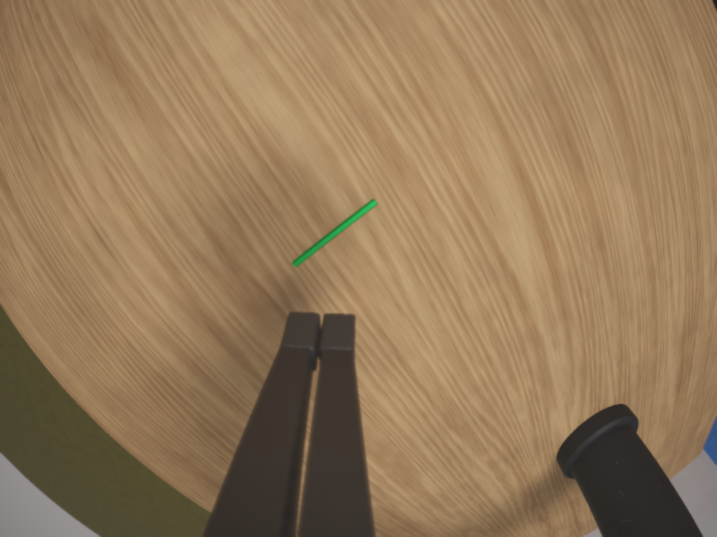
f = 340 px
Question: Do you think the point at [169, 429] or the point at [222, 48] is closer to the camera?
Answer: The point at [222, 48]

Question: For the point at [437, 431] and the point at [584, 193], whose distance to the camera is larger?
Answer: The point at [437, 431]

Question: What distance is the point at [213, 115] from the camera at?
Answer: 14.0 cm

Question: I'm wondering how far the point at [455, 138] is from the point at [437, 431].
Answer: 19.4 cm

